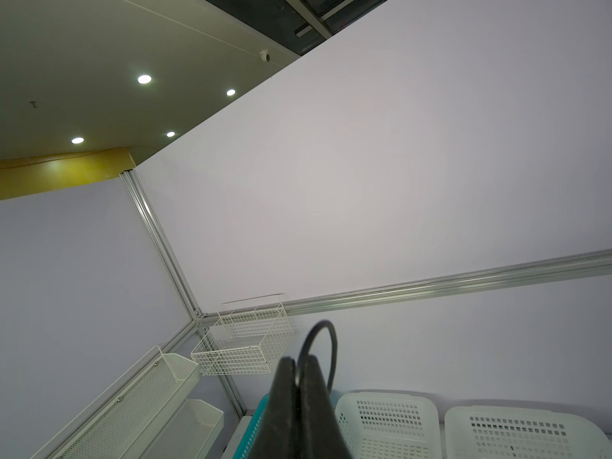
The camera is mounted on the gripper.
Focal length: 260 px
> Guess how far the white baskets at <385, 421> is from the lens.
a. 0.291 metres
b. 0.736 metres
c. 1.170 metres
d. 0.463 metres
b.
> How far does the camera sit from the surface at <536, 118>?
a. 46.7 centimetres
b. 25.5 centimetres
a.
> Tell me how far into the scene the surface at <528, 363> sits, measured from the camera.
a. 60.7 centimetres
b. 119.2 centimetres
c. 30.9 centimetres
a.
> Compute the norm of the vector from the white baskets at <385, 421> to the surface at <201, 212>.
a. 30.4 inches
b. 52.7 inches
a.
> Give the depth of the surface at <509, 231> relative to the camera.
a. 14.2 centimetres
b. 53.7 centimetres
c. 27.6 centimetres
b.
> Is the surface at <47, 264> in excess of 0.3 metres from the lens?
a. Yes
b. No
a.
